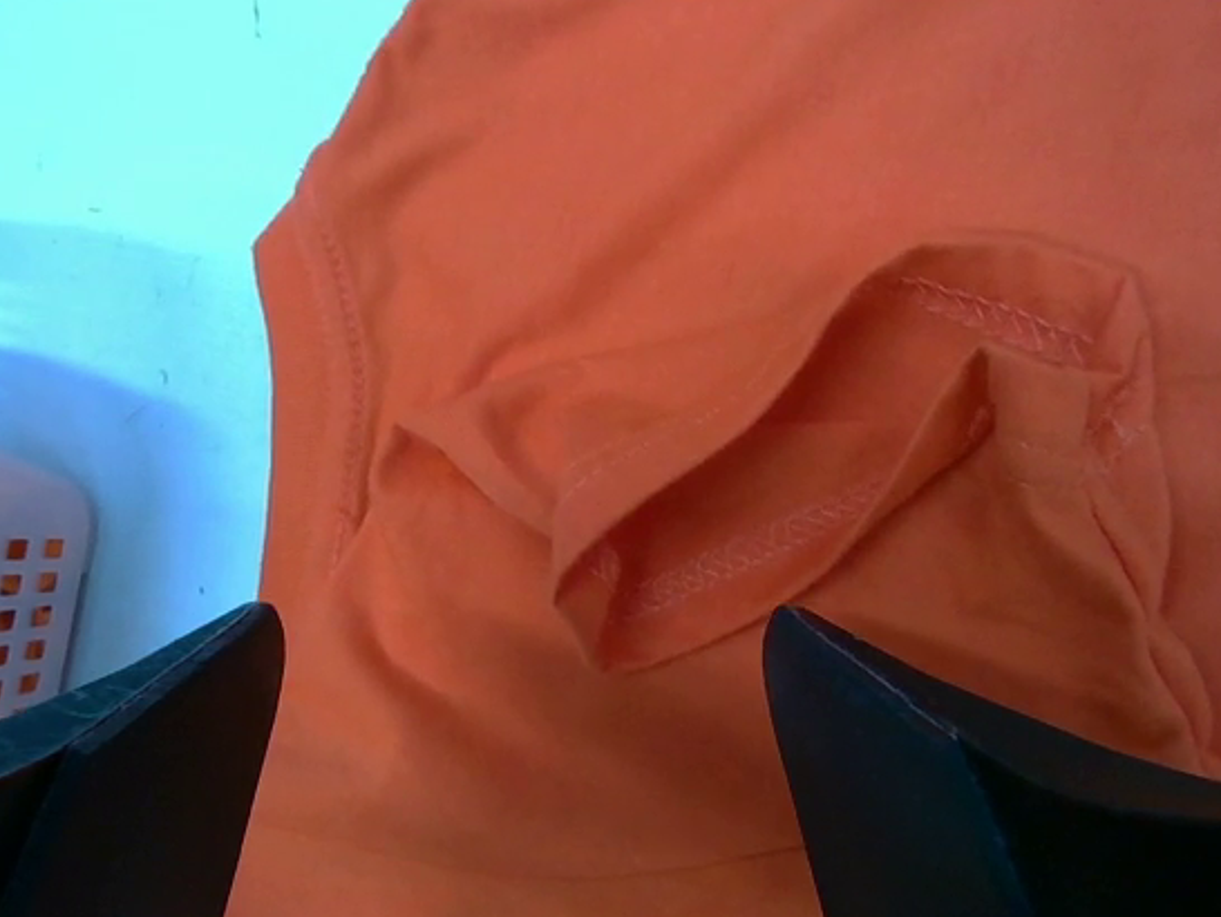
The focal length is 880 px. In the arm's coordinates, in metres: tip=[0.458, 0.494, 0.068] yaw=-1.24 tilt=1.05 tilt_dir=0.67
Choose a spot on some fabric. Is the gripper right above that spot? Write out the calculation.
Fabric: pixel (703, 296)
Going straight down, the gripper lands at: (596, 606)
Offset right in the image ≈ 0.019 m
Offset up in the image ≈ 0.067 m
Image right, in the arm's axes = (cos(yaw), sin(yaw)) = (cos(-1.24), sin(-1.24)) = (0.325, -0.946)
Image up, in the arm's axes = (-sin(yaw), cos(yaw)) = (0.946, 0.325)
Move = offset right × image right + offset up × image up = 0.019 × (0.325, -0.946) + 0.067 × (0.946, 0.325) = (0.070, 0.004) m
New position = tip + move = (0.458, 0.494) + (0.070, 0.004) = (0.528, 0.498) m
Length of the move = √(0.070² + 0.004²) = 0.070 m
Lined up (within 0.02 m)? 0.070 ≥ 0.02, so no
